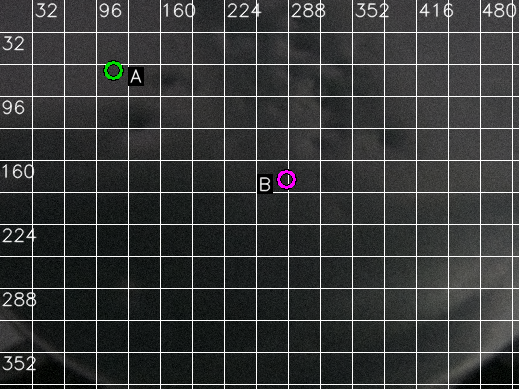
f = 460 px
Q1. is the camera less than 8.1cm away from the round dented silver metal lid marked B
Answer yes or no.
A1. Yes.

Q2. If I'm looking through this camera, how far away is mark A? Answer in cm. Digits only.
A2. 7.0

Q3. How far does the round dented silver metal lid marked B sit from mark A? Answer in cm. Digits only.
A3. 3.1

